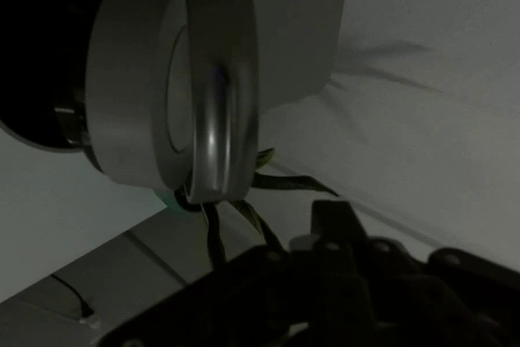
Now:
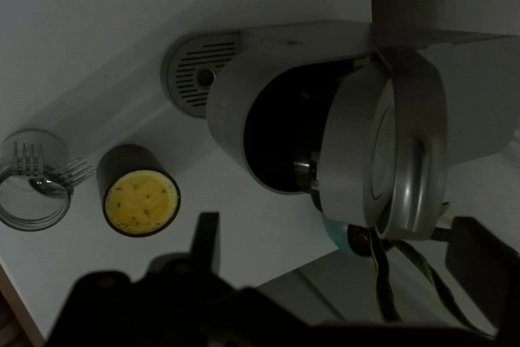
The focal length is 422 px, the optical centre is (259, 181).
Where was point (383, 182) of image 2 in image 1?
[187, 128]
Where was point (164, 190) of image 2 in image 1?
out of view
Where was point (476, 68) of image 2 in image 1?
out of view
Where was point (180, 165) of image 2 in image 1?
out of view
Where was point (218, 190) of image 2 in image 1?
[4, 152]
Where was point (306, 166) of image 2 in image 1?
[71, 112]
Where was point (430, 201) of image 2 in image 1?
[241, 152]
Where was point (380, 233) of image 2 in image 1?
[188, 196]
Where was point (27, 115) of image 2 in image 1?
out of view
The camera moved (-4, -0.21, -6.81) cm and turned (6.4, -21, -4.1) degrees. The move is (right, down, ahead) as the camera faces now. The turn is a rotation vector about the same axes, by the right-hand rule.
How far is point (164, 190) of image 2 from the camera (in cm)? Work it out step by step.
Match in image 1: out of view, so can't triangulate
Estimated depth ~ 50.1 cm
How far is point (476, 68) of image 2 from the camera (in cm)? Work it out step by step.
Match in image 1: out of view, so can't triangulate
Estimated depth ~ 36.0 cm
